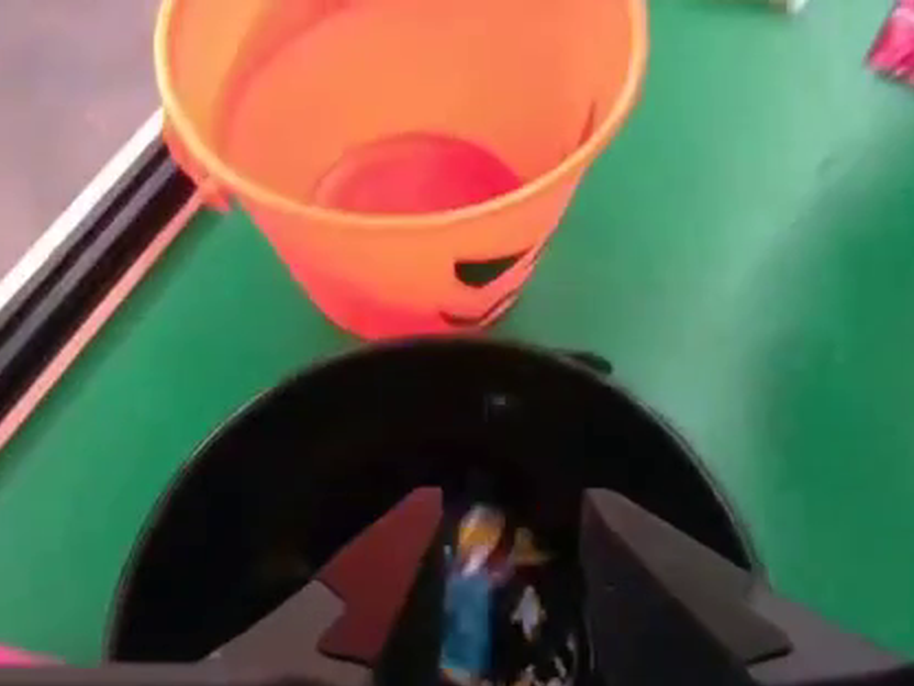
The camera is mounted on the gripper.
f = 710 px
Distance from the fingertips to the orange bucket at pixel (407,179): 24.6 cm.
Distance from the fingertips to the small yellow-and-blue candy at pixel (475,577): 15.4 cm.
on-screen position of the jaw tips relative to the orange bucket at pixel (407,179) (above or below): Below.
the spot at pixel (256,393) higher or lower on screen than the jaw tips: Higher.
